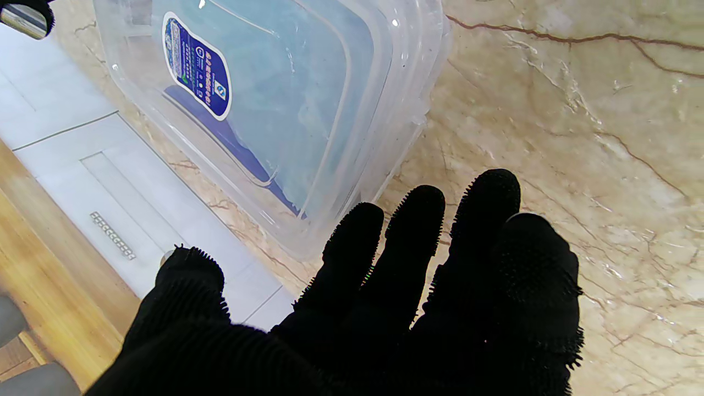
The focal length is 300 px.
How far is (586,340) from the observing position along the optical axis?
0.174 meters

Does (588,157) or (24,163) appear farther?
(24,163)

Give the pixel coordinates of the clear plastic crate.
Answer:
(417, 71)

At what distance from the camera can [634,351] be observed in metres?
0.161

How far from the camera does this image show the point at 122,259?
1.116ft

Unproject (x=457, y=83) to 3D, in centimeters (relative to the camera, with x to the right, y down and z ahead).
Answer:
(5.8, -6.3, 15.2)

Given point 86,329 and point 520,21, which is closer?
point 520,21

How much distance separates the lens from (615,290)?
0.153 meters

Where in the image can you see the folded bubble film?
[308,93]

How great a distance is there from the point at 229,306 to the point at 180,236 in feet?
0.356

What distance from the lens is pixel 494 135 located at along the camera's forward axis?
153 mm

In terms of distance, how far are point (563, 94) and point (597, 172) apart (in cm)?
3.9

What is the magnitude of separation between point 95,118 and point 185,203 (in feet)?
0.598

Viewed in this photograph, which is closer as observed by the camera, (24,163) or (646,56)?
(646,56)

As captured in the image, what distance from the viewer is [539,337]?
0.229 ft

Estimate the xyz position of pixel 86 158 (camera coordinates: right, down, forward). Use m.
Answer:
(-0.335, -0.064, 0.386)

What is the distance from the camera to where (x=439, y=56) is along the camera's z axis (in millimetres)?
151

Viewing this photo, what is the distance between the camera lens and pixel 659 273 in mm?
138

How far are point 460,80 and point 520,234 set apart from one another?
104mm
